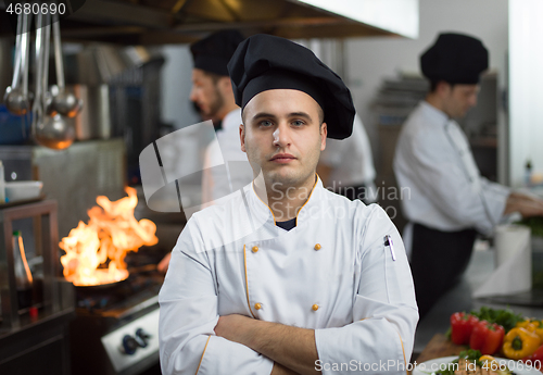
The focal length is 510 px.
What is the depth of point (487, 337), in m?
1.25
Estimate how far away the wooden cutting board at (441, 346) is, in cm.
130.3
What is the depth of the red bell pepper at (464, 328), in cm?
131.1
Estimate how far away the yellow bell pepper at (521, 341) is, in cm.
122.9
